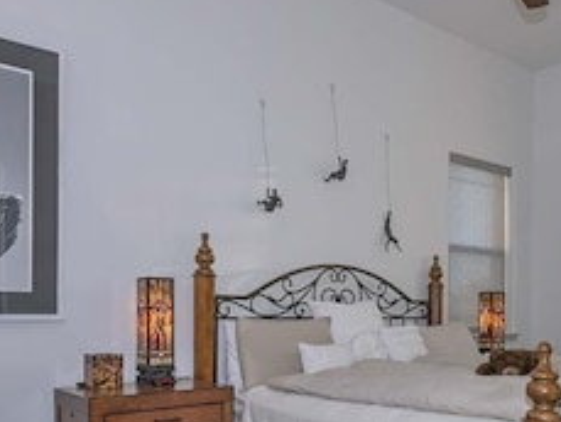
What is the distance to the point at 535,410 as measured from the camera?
1.87 m

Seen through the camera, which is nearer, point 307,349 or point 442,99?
point 307,349

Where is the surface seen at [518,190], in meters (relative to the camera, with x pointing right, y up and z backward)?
(2.22, 0.16, -5.91)

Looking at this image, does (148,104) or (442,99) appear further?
(442,99)

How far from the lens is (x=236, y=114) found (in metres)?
4.19

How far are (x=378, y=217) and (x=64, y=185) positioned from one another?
226 centimetres

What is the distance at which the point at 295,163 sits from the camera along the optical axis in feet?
14.5

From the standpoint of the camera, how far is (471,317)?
541 centimetres

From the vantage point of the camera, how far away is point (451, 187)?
5.46 metres

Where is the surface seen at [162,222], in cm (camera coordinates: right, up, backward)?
(-64, -10, -381)

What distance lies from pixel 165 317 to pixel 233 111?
4.57ft

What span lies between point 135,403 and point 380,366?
124 centimetres

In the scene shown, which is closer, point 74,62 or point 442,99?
point 74,62

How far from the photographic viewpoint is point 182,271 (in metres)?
3.83

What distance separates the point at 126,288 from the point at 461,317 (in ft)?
9.80

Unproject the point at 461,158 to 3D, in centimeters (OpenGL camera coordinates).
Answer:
(156, 41, -550)

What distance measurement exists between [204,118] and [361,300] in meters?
1.67

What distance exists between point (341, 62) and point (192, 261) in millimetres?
1860

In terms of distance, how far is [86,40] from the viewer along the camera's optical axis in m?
3.70

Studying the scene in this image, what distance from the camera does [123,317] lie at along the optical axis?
3582 mm

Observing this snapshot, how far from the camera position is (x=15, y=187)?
3349 mm
